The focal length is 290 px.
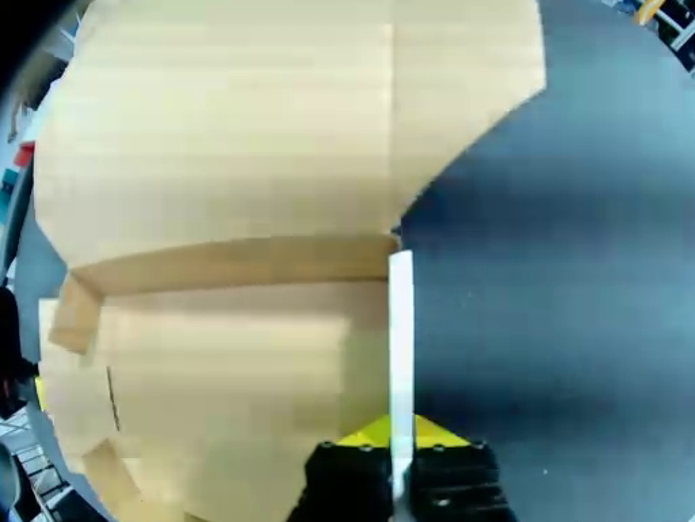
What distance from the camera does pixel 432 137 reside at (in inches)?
4.80

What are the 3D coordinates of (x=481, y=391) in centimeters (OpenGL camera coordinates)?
(4.7, -4.6, -8.5)

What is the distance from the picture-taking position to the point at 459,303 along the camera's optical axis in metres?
0.094

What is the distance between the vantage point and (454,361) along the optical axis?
0.296 feet

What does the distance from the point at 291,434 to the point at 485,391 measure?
0.270 ft

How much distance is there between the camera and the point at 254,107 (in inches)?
5.79

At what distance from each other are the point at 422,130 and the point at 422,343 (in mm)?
97

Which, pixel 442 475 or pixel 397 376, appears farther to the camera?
pixel 397 376

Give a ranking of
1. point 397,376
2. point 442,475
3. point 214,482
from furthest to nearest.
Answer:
point 214,482, point 397,376, point 442,475

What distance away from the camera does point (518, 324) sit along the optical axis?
0.282ft

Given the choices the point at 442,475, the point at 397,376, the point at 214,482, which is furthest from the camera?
the point at 214,482

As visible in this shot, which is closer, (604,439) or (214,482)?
(604,439)

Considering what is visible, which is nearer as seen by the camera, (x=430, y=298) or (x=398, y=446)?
(x=398, y=446)

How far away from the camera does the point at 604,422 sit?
63 millimetres

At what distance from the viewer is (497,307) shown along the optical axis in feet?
0.292

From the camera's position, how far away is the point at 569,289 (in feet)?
0.266

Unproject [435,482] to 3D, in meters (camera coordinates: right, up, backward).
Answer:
(0.020, -0.056, -0.053)

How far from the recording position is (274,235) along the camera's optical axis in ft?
0.408

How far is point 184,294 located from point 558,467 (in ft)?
0.621

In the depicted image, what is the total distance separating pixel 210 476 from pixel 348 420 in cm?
9.2

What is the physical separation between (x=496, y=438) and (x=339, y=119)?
0.159 metres

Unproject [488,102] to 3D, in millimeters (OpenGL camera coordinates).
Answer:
(63, 81, -111)

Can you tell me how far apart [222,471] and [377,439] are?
97mm
